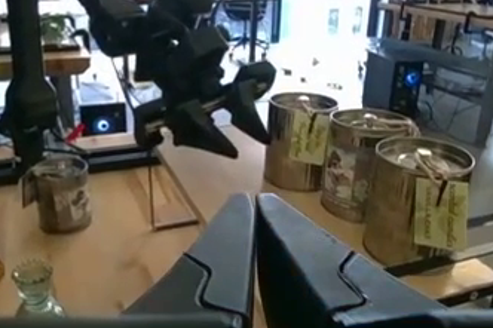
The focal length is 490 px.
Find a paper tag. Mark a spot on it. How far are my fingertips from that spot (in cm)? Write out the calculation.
Where the fingertips would meet: pixel (264, 217), depth ~ 10.9 cm
Paper tag: pixel (438, 221), depth ~ 35.0 cm
Forward = object depth - fingertip depth = 35.0 - 10.9 = 24.1 cm
Right of the fingertips ~ 15.1 cm
Down from the fingertips ~ 4.4 cm
Total distance = sqrt(forward**2 + right**2 + down**2) = sqrt(24.1**2 + 15.1**2 + 4.4**2) = 28.8 cm
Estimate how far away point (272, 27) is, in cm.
479.2
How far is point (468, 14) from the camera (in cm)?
301.9
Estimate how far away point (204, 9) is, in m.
0.555
